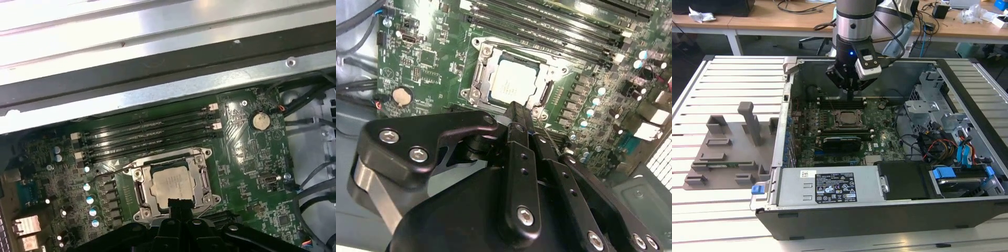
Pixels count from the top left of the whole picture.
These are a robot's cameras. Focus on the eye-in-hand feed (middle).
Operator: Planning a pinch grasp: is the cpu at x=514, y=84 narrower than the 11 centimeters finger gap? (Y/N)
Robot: Y.
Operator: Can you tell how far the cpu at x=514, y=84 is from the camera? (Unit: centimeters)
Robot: About 21.9 centimeters.
